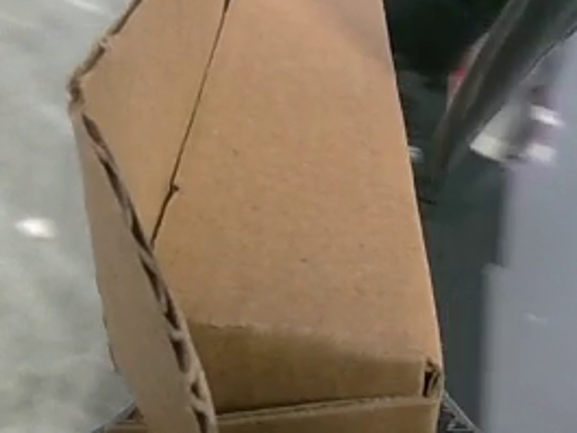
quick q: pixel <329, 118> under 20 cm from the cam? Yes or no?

Yes.

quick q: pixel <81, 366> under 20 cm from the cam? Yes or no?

No.

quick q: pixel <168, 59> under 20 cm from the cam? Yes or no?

Yes.

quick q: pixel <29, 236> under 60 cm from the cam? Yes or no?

Yes.

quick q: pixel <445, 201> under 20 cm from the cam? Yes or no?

No.

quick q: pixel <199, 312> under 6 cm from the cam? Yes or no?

No.

